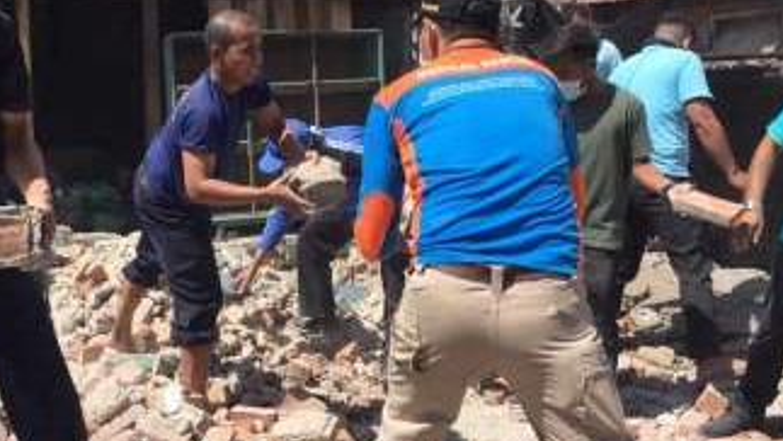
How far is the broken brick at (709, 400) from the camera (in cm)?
555.5
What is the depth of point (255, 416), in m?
4.97
